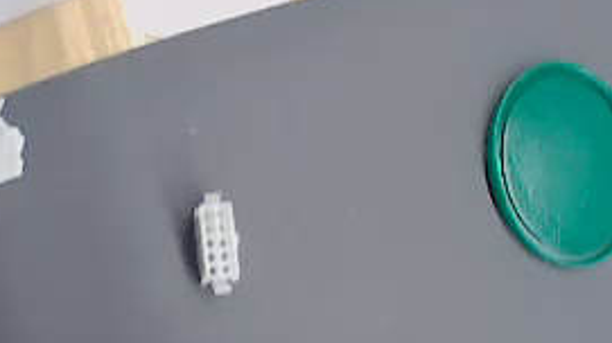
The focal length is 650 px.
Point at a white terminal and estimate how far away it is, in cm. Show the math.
Position in the image: (217, 238)
Edge pixels: (212, 192), (223, 293)
Size in the image = sqrt((223 - 212)^2 + (293 - 192)^2) = 102 px
True size: about 3.2 cm
Depth = focal length * true size / size in the image = 650 * 3.2 / 102 = 20.4 cm
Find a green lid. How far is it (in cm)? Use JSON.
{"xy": [563, 152], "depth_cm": 23.2}
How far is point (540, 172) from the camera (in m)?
0.229
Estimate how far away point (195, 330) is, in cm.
20.7
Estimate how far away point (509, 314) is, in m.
0.217
